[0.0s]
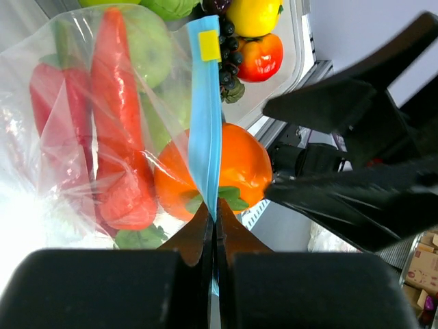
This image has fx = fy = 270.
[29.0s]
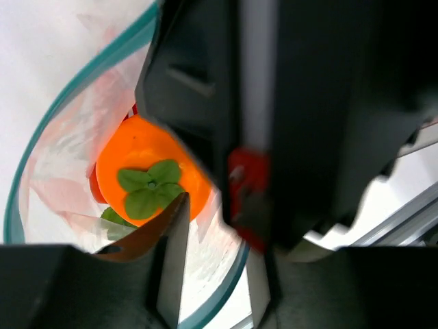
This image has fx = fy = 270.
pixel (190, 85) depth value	86 mm.
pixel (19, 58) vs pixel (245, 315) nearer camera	Pixel (19, 58).
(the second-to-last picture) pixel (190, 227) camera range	98 mm.
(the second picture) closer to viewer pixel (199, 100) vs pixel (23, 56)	Pixel (199, 100).
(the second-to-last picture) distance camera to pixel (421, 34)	166 mm.
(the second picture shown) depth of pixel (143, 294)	61 mm.
